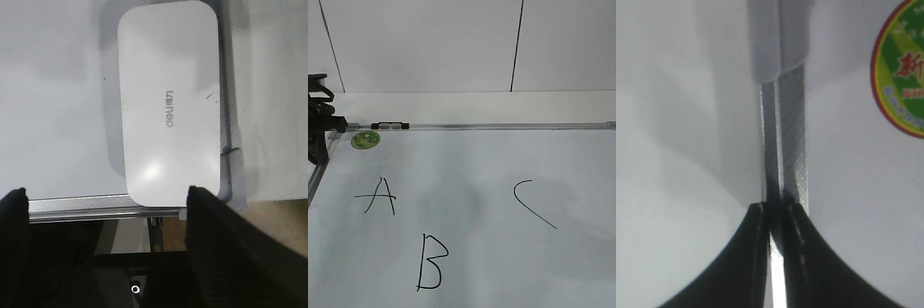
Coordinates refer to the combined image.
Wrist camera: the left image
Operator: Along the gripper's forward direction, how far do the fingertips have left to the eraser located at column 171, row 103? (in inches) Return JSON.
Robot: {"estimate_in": 3.9}
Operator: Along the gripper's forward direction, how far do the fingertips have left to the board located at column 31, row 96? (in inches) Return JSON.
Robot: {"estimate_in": 5.9}
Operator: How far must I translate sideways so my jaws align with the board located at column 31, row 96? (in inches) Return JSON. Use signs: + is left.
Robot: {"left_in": 2.3}
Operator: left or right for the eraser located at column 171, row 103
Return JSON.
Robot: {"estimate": "right"}
